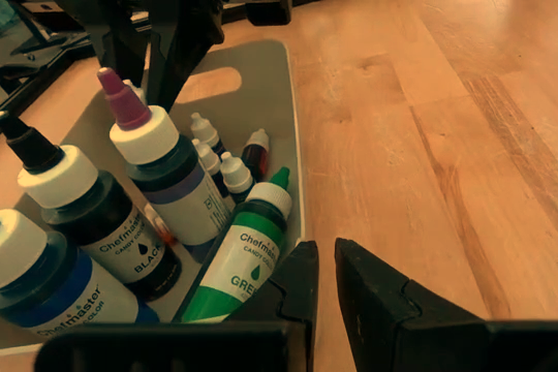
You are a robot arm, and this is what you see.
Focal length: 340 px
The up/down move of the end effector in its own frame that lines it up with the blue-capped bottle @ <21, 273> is 1.3 centimeters down.
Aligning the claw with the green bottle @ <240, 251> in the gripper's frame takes 3.5 centimeters to the left and 2.8 centimeters down.
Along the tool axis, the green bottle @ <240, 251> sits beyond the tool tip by 4.5 centimeters.
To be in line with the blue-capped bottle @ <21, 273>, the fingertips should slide 10.7 centimeters to the left.
